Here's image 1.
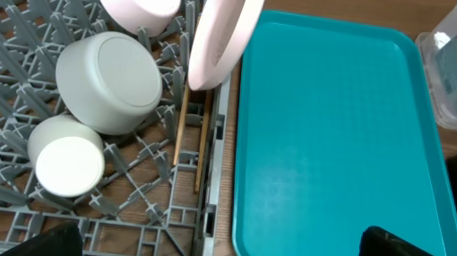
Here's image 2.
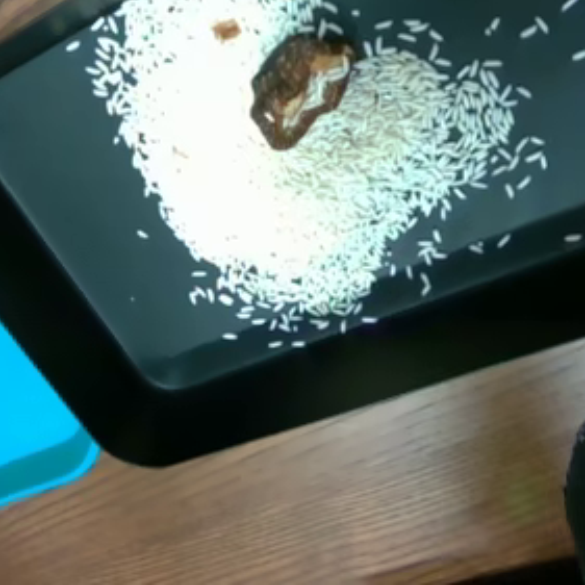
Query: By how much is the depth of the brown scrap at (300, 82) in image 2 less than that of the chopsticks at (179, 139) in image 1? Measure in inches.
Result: 5.7
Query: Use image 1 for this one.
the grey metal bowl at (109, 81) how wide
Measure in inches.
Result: 4.1
